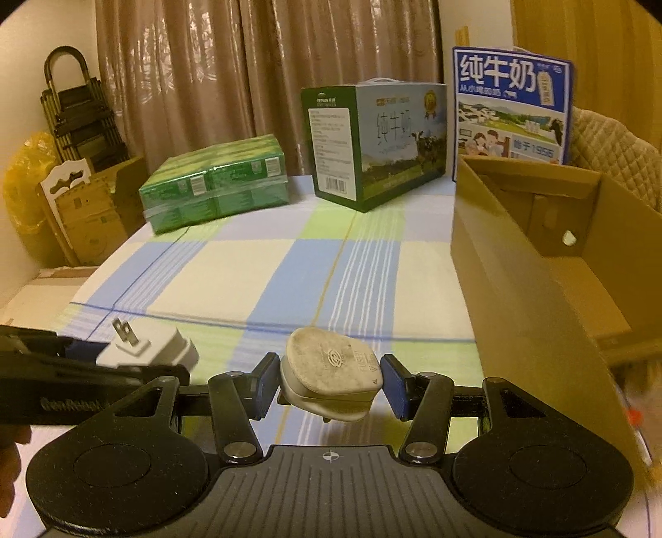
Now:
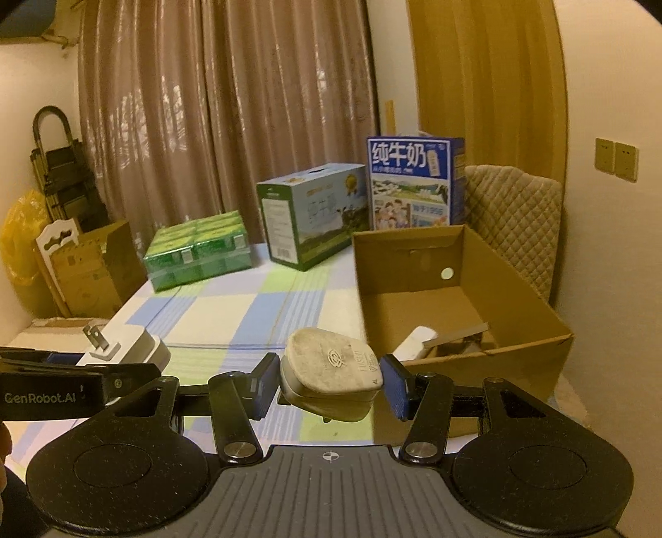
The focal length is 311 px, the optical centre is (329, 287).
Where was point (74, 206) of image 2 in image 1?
[89, 147]
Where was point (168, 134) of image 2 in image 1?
[195, 64]
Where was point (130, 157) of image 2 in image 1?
[152, 90]
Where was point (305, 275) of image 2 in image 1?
[366, 217]
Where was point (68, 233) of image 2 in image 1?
[79, 174]
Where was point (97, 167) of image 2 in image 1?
[117, 105]
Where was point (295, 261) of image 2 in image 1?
[352, 197]
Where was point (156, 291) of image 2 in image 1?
[156, 233]
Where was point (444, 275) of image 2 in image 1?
[566, 240]
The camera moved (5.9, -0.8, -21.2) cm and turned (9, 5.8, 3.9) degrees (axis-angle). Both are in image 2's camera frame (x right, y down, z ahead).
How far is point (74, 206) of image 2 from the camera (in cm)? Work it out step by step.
Same point in image 1: (89, 147)
Lens distortion: too large to triangulate
Depth by eye ≈ 142.6 cm
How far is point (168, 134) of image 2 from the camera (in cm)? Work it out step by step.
Same point in image 1: (195, 64)
Lens distortion: too large to triangulate
Depth by eye ≈ 145.5 cm
